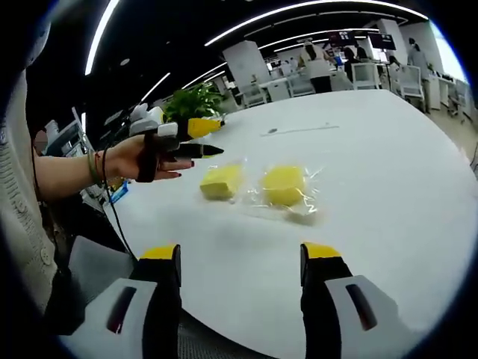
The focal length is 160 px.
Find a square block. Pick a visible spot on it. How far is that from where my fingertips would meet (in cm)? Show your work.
Where the fingertips would meet: at (253, 241), depth ~ 12.8 cm
Square block: at (220, 181), depth ~ 35.6 cm
Ahead = object depth - fingertip depth = 35.6 - 12.8 = 22.8 cm
Right of the fingertips ~ -5.5 cm
Down from the fingertips ~ -4.6 cm
Straight-line distance = sqrt(ahead**2 + right**2 + down**2) = sqrt(22.8**2 + (-5.5)**2 + (-4.6)**2) = 23.9 cm
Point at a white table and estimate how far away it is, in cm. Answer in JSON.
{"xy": [373, 173], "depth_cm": 23.0}
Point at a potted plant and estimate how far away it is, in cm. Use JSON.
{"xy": [196, 102], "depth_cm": 74.3}
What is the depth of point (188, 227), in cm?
33.4
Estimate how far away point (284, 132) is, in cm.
54.2
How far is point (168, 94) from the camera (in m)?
5.123
